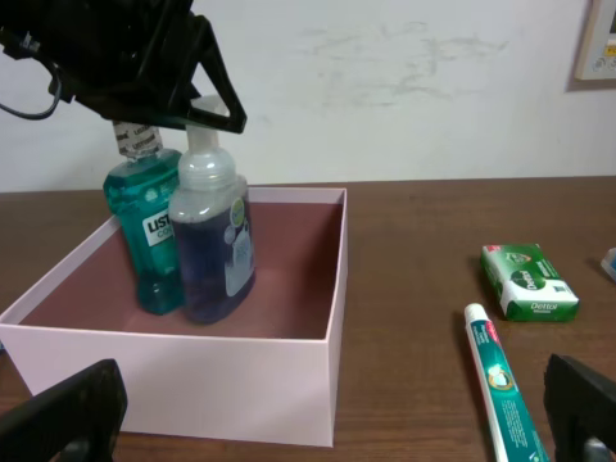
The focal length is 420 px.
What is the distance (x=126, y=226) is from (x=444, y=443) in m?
0.277

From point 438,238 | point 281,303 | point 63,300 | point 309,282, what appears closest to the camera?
point 63,300

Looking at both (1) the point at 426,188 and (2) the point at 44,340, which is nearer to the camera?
(2) the point at 44,340

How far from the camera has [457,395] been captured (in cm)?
28.7

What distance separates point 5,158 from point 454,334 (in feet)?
2.210

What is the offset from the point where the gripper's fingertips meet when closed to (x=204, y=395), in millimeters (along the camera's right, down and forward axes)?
(-63, 61, 149)

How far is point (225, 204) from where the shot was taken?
0.311 m

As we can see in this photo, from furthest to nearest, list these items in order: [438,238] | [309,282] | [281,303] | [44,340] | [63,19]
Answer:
1. [438,238]
2. [309,282]
3. [281,303]
4. [44,340]
5. [63,19]

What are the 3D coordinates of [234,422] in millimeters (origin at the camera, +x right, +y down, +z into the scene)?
(-45, 117, 255)

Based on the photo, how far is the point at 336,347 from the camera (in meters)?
0.271

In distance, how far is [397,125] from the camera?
0.585 m

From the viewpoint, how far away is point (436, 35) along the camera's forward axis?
52.4cm

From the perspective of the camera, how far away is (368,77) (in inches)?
21.80

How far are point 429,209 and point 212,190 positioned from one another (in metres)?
0.328

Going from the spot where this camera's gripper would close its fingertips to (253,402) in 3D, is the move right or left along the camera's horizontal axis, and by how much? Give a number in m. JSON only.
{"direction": "left", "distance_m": 0.035}

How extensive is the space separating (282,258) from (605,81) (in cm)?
50.2

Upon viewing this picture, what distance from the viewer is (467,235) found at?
1.559 feet

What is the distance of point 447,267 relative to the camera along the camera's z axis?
16.65 inches

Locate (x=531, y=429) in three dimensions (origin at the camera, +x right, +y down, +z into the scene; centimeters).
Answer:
(13.6, 12.0, 24.5)

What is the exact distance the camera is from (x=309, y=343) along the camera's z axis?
0.211m

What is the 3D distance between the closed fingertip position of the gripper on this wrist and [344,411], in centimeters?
20.8

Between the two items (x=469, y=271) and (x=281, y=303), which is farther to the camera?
(x=469, y=271)

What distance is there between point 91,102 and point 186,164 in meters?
0.070

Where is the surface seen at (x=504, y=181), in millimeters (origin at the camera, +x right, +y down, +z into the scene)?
(294, -74, 609)

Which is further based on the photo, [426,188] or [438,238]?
[426,188]

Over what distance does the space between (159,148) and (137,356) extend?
0.580 ft

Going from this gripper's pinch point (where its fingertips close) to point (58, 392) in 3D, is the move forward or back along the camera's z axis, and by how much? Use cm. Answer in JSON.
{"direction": "back", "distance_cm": 1.7}
